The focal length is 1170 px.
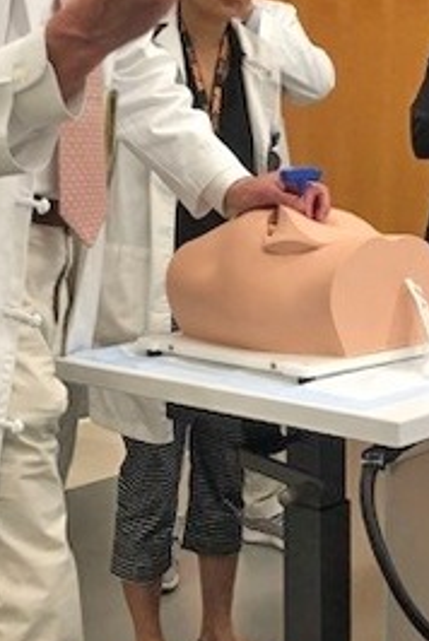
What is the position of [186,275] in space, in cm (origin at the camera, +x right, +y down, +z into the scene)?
(-4, -6, 153)

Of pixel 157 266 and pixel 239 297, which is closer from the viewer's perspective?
pixel 239 297

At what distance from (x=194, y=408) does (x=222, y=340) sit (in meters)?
0.14

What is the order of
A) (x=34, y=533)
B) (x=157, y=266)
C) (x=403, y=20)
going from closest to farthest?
(x=34, y=533) < (x=157, y=266) < (x=403, y=20)

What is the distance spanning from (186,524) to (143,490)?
0.17m

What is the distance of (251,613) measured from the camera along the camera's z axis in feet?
8.30

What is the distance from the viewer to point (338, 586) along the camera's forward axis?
149 centimetres

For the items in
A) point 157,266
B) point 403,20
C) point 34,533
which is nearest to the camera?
point 34,533

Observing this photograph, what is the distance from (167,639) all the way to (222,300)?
1160mm

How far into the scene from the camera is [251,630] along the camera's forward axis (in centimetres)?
245

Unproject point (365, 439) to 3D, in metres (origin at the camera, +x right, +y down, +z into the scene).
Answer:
(0.15, 0.11, 1.13)

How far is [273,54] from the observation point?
7.32 ft

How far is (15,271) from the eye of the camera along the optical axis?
1253 mm

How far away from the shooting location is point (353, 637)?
156 cm

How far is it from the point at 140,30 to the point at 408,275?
54 centimetres

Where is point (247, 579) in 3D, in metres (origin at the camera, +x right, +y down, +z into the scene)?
(0.08, 0.59, 2.71)

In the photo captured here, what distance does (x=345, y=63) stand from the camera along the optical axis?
422cm

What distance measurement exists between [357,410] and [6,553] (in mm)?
409

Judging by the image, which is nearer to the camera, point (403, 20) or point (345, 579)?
point (345, 579)

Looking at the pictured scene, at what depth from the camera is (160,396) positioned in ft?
4.44

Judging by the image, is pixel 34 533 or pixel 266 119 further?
pixel 266 119

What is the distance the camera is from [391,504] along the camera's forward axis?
4.78 feet

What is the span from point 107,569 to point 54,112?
1.91 metres
